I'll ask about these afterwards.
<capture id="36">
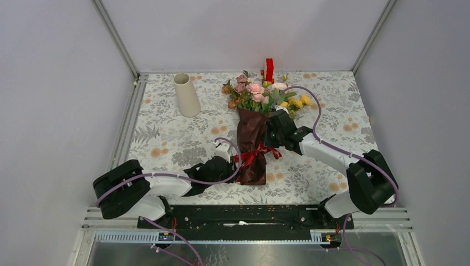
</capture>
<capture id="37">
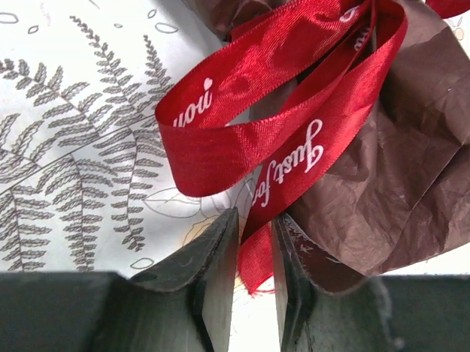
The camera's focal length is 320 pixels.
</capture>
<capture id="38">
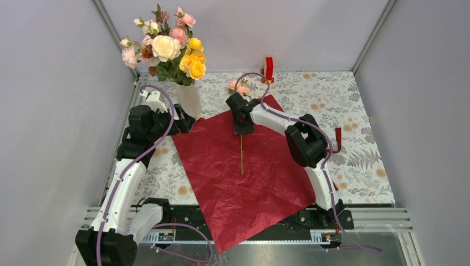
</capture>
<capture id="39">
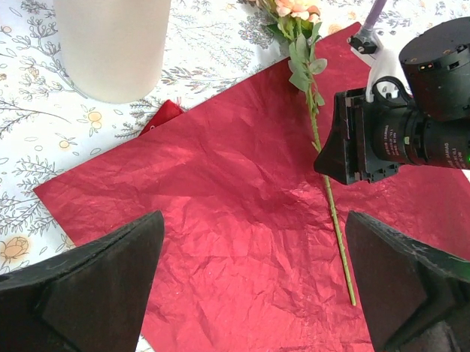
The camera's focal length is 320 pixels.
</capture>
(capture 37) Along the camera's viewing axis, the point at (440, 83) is 0.125 meters out.
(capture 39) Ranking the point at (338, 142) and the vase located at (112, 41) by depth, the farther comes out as the point at (338, 142).
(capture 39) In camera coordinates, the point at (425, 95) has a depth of 0.229 meters.
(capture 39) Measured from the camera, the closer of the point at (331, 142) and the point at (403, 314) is the point at (403, 314).
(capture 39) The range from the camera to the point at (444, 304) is 0.068 meters.
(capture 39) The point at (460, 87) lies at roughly 0.212 meters from the camera.
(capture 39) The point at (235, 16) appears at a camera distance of 0.450 meters.
